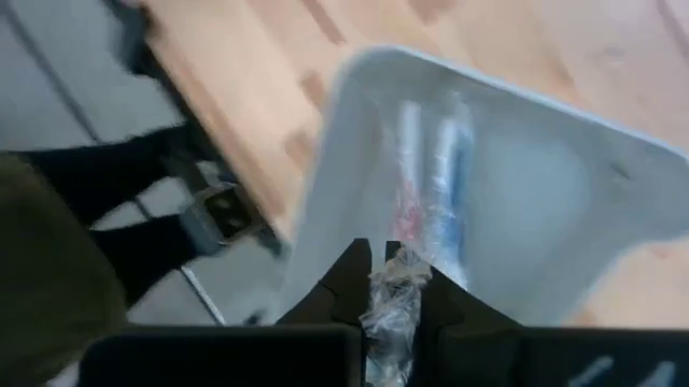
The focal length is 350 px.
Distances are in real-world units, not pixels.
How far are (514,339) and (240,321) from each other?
1639mm

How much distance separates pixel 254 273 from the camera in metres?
1.377

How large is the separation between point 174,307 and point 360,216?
172.3 centimetres

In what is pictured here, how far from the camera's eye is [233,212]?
27.5cm

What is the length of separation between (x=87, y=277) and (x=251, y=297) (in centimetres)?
93.2

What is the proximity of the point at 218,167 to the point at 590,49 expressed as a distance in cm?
26.9

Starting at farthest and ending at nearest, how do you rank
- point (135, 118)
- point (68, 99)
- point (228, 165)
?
point (68, 99) → point (135, 118) → point (228, 165)

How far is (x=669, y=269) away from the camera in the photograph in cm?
18.7

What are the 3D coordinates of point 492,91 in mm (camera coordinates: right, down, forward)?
(80, -57, 190)

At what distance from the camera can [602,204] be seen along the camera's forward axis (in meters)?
0.190

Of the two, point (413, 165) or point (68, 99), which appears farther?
point (68, 99)

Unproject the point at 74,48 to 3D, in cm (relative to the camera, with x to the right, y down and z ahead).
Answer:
(-123.2, -66.8, 157.6)

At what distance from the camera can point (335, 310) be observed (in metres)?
0.063

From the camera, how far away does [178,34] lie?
0.275 m

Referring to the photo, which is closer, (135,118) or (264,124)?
(264,124)

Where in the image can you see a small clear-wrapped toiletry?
[392, 292]

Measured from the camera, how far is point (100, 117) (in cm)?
166.2

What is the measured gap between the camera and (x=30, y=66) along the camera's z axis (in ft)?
5.792
